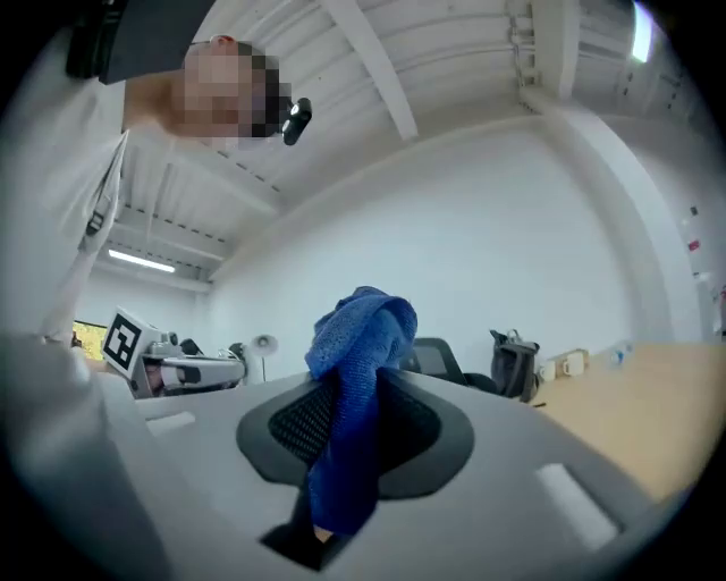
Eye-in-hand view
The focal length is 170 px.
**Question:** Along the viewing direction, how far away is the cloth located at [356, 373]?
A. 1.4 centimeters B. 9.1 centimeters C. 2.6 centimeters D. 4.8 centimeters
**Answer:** B. 9.1 centimeters

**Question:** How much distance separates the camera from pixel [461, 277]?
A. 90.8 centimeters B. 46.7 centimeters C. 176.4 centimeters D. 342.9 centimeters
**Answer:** A. 90.8 centimeters

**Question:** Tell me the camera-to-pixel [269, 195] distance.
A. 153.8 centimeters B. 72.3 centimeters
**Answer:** A. 153.8 centimeters

